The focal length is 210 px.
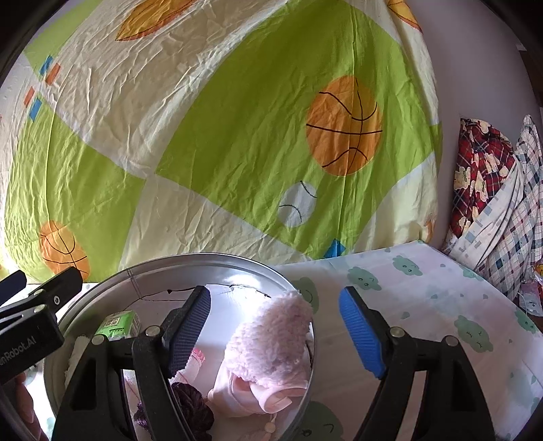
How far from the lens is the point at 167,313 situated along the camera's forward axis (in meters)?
0.24

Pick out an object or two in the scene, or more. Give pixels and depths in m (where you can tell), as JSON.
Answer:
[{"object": "pink garment", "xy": [248, 397], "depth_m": 0.110}, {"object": "cloud-print cloth", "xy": [424, 295], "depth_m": 0.223}, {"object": "fluffy pink sock", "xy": [272, 343], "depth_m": 0.107}, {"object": "dark purple yarn ball", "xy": [190, 404]}, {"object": "tin", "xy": [217, 263], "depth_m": 0.260}]

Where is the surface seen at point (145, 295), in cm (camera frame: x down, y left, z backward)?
(9.0, 18.7, -25.3)

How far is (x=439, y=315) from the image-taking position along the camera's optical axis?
0.18m

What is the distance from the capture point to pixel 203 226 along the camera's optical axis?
1.020 feet

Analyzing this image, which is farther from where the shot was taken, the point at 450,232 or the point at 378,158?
the point at 450,232

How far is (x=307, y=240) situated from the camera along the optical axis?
340 mm

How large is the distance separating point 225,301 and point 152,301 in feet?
0.36

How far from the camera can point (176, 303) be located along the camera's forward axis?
255 mm

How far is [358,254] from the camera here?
0.35 meters

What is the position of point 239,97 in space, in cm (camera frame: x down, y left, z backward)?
(-18.6, 4.7, -23.8)

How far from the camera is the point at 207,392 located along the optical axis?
13.0cm

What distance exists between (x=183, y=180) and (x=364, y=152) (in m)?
0.28

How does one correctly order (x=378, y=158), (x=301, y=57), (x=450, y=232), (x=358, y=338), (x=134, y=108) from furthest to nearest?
1. (x=450, y=232)
2. (x=378, y=158)
3. (x=301, y=57)
4. (x=134, y=108)
5. (x=358, y=338)

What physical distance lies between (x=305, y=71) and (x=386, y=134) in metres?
0.17

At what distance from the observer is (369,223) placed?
1.130 ft

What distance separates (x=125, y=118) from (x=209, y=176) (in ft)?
0.52

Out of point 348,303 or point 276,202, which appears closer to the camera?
point 348,303
